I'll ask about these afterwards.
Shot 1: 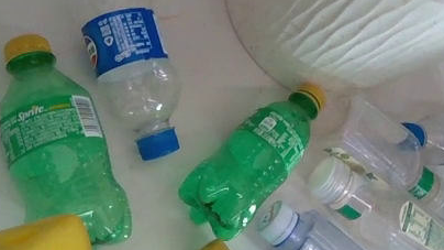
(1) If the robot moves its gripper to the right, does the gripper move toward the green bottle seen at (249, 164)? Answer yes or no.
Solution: No
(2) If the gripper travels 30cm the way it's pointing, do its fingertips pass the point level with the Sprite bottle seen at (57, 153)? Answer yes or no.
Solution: Yes
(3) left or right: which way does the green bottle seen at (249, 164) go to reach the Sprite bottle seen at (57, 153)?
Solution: Left
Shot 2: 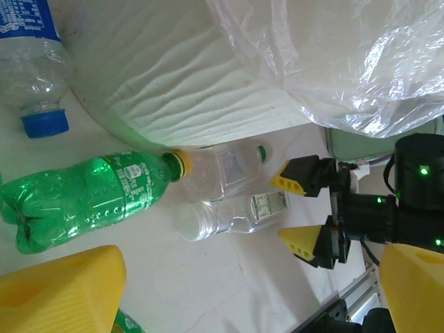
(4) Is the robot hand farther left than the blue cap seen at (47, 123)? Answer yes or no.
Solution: No
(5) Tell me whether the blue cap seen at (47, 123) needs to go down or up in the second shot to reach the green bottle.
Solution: Down
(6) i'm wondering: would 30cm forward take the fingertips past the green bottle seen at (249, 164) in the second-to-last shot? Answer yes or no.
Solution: Yes
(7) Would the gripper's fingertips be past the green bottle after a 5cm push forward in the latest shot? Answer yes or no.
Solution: No
